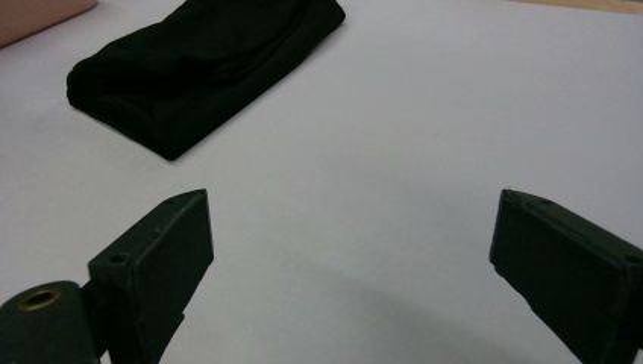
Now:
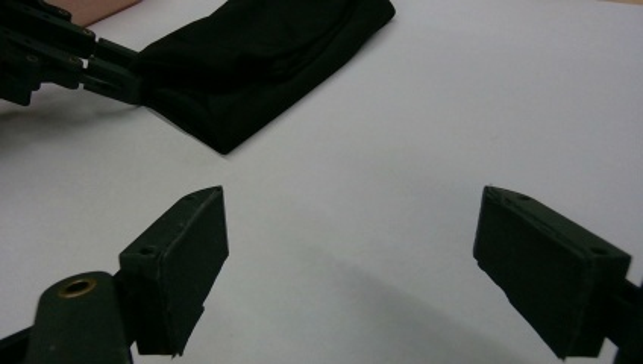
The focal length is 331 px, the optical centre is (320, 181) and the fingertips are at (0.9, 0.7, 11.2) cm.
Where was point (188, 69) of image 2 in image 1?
[132, 75]
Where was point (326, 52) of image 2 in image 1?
[276, 56]
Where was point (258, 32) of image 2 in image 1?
[205, 37]
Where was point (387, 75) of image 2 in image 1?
[337, 76]
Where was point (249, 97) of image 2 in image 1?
[196, 103]
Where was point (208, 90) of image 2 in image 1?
[153, 96]
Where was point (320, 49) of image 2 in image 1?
[269, 53]
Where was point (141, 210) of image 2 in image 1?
[83, 220]
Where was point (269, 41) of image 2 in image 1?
[216, 46]
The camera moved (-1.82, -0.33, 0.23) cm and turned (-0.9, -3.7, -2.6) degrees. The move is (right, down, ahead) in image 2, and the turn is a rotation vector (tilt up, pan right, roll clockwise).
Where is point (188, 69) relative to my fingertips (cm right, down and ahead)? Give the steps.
In image 1: (132, 75)
Lens distortion: small
With the camera's turn undone = (132, 75) rotated by (0.9, 3.7, 2.6) degrees = (163, 65)
Shift in x = 163 - 188 = -25 px
Pixels from centre = 163 - 320 = -157 px
Depth = (focal length × move right - pixels from centre × move ahead) / shift = (331 × (-1.82) - (-157) × 0.23) / (-25) = (-602.42 - (-36.11)) / (-25) = -566.31 / (-25) = 22.7 cm
Right of the camera = (x - centre x) × depth / focal length = (188 - 320) × 22.7 / 331 = -9.1 cm
Down from the camera = (y - centre y) × depth / focal length = (69 - 181) × 22.7 / 331 = -7.7 cm
From the fingertips = (right, down, depth) - fingertips = (-9.1, -7.7, 22.7) - (0.9, 0.7, 11.2) = (-10.0, -8.4, 11.5) cm
Between the fingers? no
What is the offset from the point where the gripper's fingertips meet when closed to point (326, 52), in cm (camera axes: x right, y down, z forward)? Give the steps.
In image 1: (276, 56)
Lens distortion: small
With the camera's turn undone = (276, 56) rotated by (0.9, 3.7, 2.6) degrees = (303, 49)
Shift in x = 303 - 326 = -23 px
Pixels from centre = 303 - 320 = -17 px
Depth = (focal length × move right - pixels from centre × move ahead) / shift = (331 × (-1.82) - (-17) × 0.23) / (-23) = (-602.42 - (-3.91)) / (-23) = -598.51 / (-23) = 26.0 cm
Right of the camera = (x - centre x) × depth / focal length = (326 - 320) × 26.0 / 331 = 0.5 cm
Down from the camera = (y - centre y) × depth / focal length = (52 - 181) × 26.0 / 331 = -10.1 cm
From the fingertips = (right, down, depth) - fingertips = (0.5, -10.1, 26.0) - (0.9, 0.7, 11.2) = (-0.4, -10.8, 14.8) cm
Between the fingers? no
